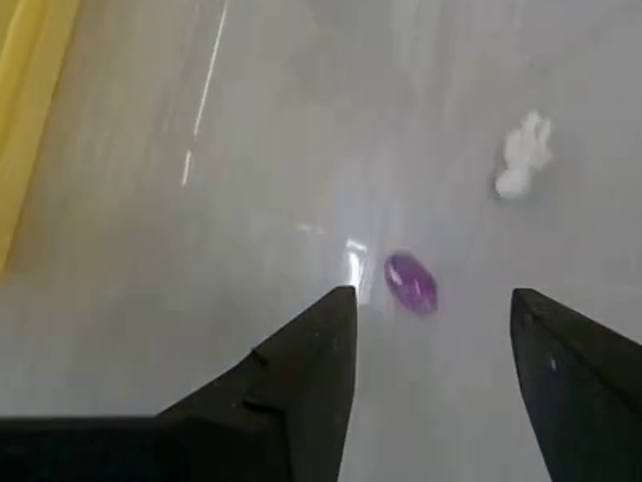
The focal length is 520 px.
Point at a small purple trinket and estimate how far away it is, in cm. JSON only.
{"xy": [410, 281], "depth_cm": 18.7}
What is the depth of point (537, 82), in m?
0.215
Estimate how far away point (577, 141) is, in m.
0.218
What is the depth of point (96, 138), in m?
0.164
